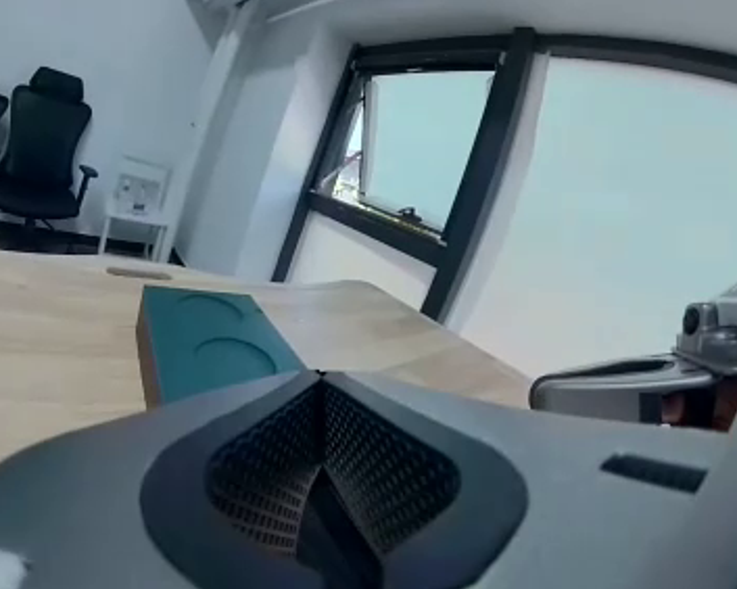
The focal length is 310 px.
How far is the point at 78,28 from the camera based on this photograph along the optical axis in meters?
0.977

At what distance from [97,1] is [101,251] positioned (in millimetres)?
1660

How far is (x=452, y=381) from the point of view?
59.2 centimetres

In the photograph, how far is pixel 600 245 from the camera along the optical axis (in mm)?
913

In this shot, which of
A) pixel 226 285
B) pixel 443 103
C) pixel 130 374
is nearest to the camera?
pixel 130 374

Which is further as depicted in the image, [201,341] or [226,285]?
[226,285]

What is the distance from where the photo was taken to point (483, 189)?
1.038 meters

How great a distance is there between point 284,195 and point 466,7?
3.991 feet

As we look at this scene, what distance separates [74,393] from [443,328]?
2.585 feet

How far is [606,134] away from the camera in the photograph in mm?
850

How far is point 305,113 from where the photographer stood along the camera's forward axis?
4.591 feet

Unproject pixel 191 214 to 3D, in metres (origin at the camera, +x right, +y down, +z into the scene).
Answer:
(-1.327, -0.563, 2.068)

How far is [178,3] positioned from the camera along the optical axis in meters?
1.318

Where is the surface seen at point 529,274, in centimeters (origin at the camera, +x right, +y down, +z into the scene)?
(56.2, -5.2, 106.7)

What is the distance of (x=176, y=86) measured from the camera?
164.0 cm

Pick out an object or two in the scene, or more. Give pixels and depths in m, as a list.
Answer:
- teal box (214, 339): 0.309 m

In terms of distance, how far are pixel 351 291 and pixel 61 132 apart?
1.990 m

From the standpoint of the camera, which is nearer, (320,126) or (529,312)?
(529,312)
